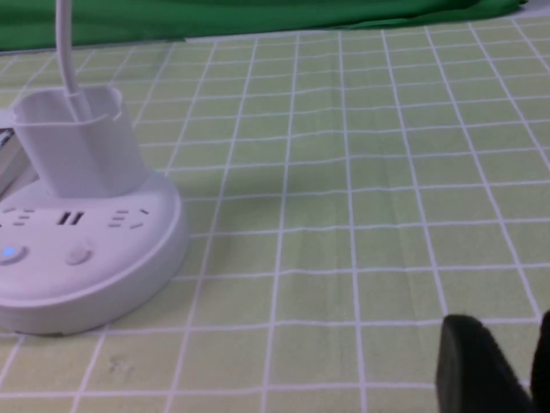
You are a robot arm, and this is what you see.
Tell me: pixel 171,278 or pixel 30,382, which is nearer the camera? pixel 30,382
From where this photo was taken, how far away is pixel 208,354, in centimeters? 28.5 centimeters
the depth at pixel 538,122, in centimeters? 41.9 centimeters
Pixel 385,343 is how far from the camera, in centimeters? 27.5 centimeters
I'd like to know which is nearer the camera: pixel 38,20 or pixel 505,139. pixel 505,139
Distance, pixel 385,343 to pixel 171,278, in centimeters? 13.9 centimeters
Estimate, in the real 3D scene, the distance from pixel 538,122 to pixel 208,354. Use centimeters. 32.4 centimeters
